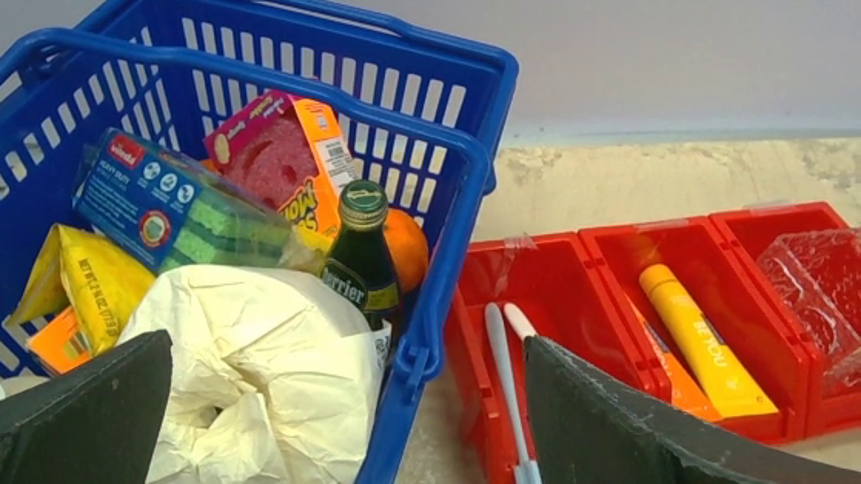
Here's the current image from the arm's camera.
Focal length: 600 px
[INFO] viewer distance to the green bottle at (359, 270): 36.2 cm.
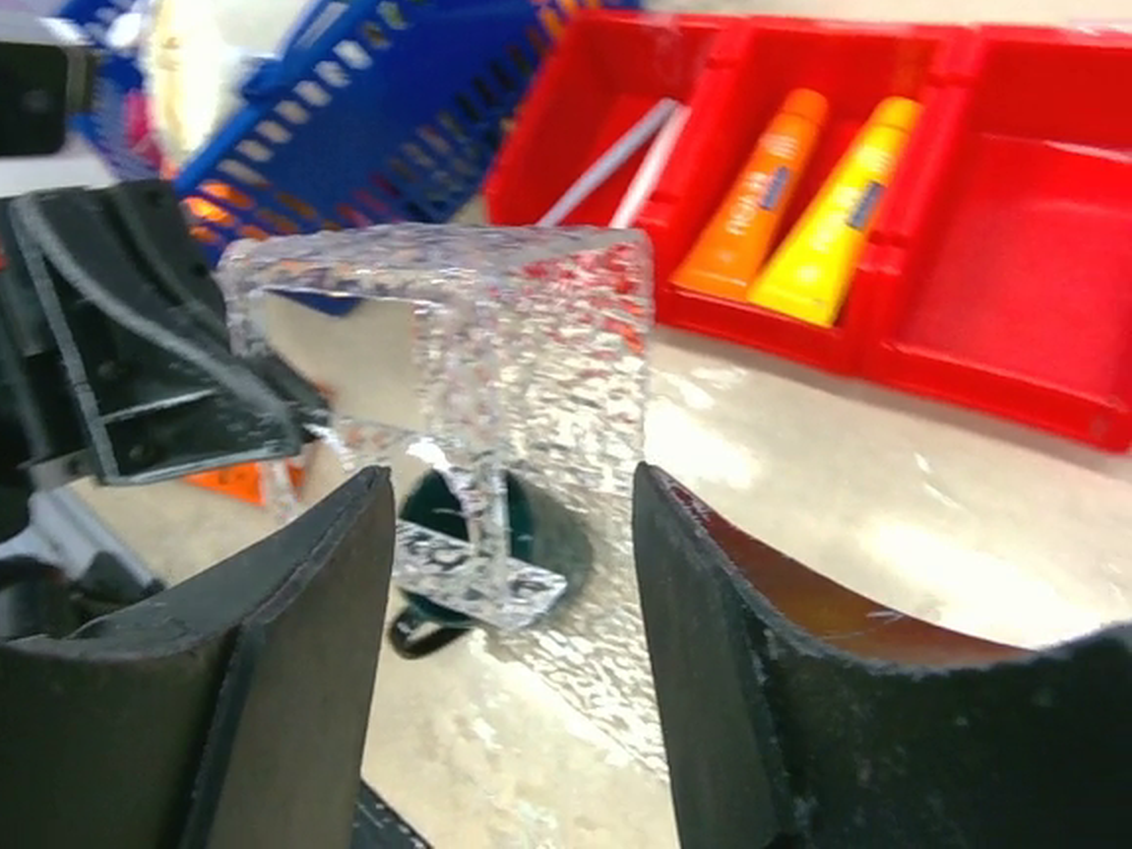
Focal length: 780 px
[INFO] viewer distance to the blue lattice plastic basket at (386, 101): 48.1 cm.
